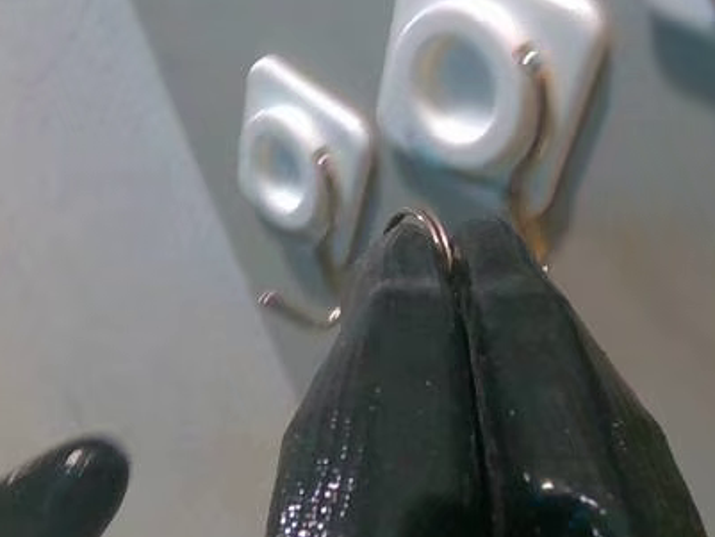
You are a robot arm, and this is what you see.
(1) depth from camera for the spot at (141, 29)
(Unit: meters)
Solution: roughly 0.235 m
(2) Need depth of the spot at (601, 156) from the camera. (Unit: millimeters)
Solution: roughly 119 mm
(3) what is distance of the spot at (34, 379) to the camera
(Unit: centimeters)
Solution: roughly 51.5 cm
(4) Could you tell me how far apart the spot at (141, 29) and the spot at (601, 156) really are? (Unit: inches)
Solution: roughly 6.8 in
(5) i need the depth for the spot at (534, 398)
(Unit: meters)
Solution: roughly 0.063 m
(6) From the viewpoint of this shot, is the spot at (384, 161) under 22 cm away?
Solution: yes
